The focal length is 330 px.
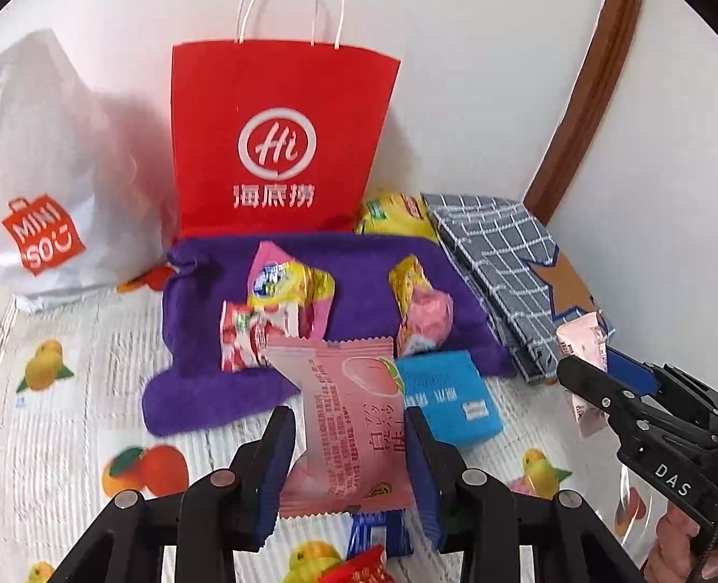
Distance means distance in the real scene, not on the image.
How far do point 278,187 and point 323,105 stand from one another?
0.109m

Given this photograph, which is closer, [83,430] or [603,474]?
[83,430]

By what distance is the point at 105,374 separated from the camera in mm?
246

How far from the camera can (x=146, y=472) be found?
7.74 inches

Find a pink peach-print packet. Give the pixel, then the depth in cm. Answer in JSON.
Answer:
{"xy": [348, 431], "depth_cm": 9.8}

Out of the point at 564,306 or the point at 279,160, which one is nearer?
the point at 279,160

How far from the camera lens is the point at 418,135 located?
49.1 cm

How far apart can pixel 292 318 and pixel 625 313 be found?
2.064 feet

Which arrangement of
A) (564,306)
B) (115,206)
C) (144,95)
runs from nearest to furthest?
(115,206)
(144,95)
(564,306)

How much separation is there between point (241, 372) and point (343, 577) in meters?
0.187

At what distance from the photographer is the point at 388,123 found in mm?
459

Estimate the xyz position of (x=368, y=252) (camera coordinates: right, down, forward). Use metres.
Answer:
(0.013, -0.053, 0.446)

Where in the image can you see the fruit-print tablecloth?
[57, 442]

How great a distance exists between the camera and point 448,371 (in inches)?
10.66

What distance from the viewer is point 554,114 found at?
519 millimetres

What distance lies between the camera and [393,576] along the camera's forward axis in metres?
0.181

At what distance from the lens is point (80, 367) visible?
0.790 ft

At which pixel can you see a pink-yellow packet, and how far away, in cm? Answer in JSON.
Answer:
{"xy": [294, 286], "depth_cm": 30.1}

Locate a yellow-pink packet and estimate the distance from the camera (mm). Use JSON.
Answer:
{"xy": [420, 308], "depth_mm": 326}

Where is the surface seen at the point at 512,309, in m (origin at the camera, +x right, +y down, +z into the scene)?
(0.190, 0.018, 0.378)

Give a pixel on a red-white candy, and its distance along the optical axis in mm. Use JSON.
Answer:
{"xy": [251, 335], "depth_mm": 275}

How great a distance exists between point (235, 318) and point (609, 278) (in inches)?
26.56
